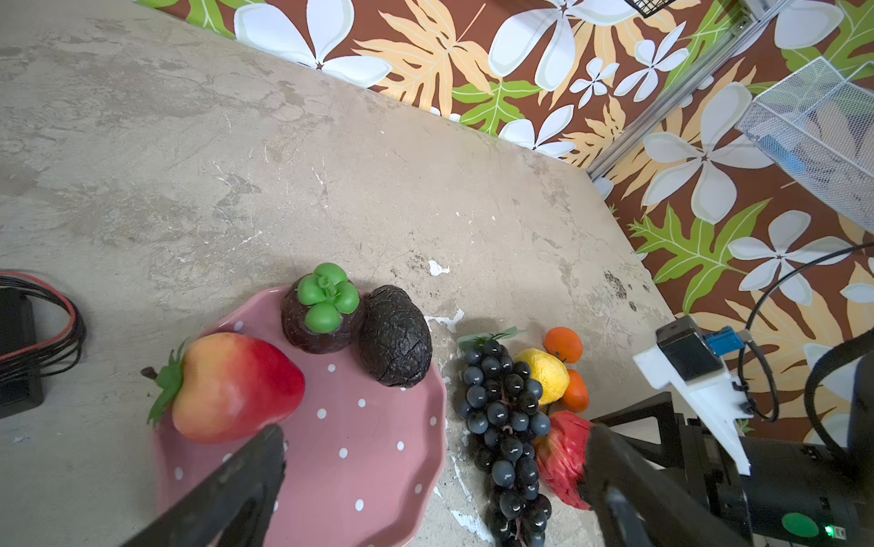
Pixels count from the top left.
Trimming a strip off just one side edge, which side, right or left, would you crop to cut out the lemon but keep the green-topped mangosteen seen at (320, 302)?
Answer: right
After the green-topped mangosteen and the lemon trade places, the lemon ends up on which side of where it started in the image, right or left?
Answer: left
